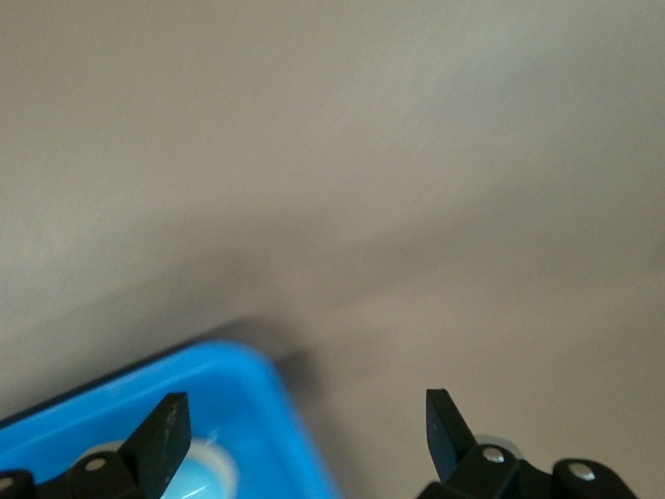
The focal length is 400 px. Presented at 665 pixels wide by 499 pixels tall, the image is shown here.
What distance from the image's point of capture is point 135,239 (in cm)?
23.7

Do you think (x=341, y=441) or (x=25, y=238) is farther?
(x=341, y=441)

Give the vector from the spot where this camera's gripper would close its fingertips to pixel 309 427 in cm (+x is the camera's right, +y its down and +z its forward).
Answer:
(-0.6, 5.9, 10.6)

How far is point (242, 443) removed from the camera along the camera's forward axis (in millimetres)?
265

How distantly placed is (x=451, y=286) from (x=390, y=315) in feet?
0.143

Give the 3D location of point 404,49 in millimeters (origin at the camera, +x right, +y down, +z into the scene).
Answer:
(40, -115, 228)

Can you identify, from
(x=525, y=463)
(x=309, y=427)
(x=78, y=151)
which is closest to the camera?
(x=525, y=463)

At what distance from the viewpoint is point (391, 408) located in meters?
0.272

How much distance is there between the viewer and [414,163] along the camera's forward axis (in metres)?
0.241

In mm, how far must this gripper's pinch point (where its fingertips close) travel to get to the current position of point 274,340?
96

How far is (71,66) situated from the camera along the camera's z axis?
21.6 centimetres

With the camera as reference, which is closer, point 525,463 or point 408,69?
point 525,463

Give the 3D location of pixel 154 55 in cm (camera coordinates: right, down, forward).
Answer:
(-9.9, -10.7, 21.8)

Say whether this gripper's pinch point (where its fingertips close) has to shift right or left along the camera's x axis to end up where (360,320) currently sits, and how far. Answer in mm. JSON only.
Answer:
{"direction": "right", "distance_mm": 27}

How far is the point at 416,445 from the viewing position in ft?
0.917

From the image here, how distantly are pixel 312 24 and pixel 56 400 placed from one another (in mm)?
276

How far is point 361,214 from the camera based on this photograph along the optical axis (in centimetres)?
24.5

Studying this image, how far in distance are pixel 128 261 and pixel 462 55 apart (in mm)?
231

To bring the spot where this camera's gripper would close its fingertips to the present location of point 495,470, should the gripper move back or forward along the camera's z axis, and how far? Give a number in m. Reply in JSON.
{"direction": "back", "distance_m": 0.066}

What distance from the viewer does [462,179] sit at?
0.805 ft

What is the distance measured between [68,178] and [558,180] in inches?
11.54

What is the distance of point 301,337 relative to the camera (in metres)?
0.257

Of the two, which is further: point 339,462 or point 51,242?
point 339,462

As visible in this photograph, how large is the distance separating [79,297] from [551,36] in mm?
320

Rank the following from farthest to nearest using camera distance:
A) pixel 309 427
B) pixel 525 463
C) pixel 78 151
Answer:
pixel 309 427 → pixel 78 151 → pixel 525 463

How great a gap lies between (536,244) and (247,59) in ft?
0.684

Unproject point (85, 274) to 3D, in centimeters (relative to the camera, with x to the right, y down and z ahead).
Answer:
(-14.9, 1.4, 23.9)
